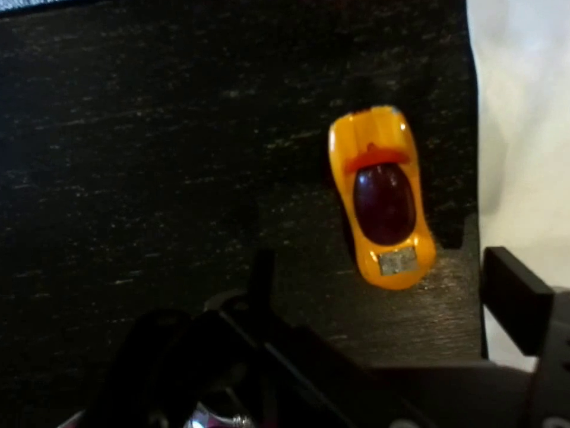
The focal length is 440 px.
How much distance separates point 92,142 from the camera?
17.5 cm

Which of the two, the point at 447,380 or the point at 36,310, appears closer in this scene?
the point at 447,380

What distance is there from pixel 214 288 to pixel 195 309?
0.55 inches

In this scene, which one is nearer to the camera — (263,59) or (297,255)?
(263,59)

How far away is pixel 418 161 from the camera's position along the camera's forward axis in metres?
0.170

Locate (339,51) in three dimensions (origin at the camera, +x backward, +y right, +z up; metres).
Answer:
(-0.160, 0.020, 0.060)

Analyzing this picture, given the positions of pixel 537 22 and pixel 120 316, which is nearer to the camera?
pixel 537 22

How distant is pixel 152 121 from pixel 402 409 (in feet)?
0.458

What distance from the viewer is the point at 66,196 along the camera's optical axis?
182mm

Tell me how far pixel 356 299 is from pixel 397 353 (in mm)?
34

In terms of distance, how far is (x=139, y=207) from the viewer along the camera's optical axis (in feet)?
0.596

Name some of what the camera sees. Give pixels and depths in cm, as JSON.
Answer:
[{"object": "small toy car", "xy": [383, 204], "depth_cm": 15.4}]

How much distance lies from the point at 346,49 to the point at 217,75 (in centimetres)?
4.9

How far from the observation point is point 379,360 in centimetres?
19.8

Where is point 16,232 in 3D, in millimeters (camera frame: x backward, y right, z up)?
(-188, -113, -8)

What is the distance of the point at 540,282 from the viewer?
129 mm

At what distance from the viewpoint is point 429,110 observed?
164mm

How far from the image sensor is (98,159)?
0.579 ft
